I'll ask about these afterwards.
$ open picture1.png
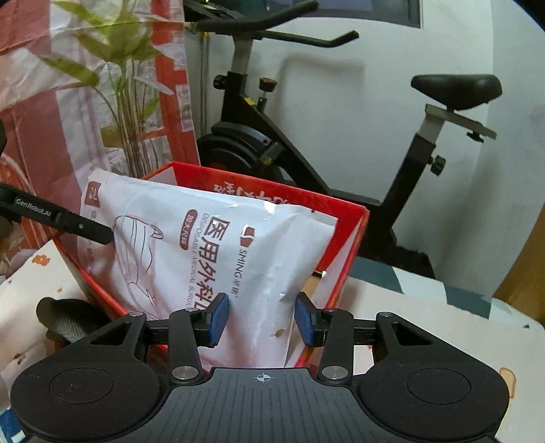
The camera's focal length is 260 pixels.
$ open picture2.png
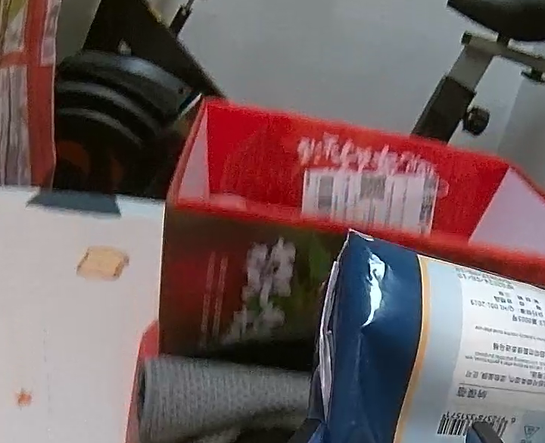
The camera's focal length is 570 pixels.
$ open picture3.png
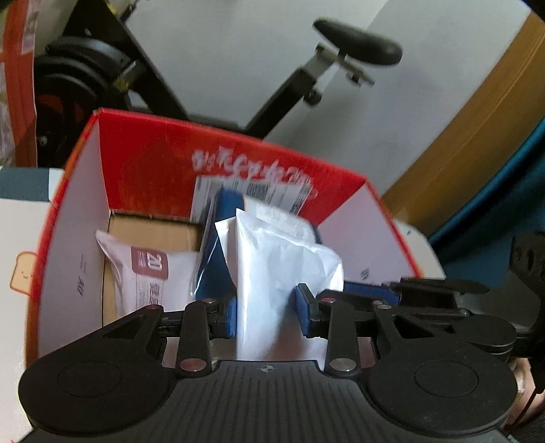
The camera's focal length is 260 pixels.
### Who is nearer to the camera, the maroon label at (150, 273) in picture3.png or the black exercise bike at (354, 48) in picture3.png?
maroon label

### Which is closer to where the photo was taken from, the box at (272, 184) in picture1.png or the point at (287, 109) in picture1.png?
box at (272, 184) in picture1.png

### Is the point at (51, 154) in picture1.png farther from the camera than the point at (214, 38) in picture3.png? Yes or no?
No.

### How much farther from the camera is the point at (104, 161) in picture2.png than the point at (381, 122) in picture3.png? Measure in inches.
11.2

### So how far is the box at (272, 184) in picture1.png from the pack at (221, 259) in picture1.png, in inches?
6.8

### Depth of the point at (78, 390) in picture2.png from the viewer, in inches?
12.9

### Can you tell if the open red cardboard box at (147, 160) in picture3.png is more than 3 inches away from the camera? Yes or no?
Yes.

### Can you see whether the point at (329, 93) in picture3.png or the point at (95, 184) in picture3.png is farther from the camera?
point at (329, 93) in picture3.png

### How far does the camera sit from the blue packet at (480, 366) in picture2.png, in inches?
5.4

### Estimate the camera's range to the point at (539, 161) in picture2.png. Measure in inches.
41.2

